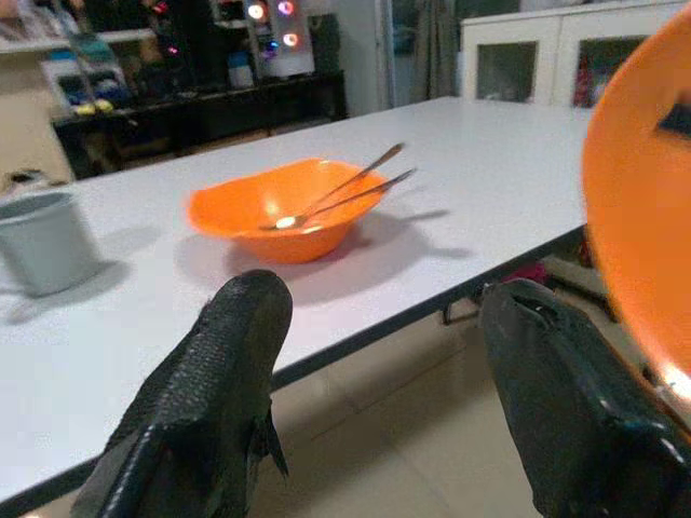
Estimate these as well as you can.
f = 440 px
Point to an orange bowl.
(274,210)
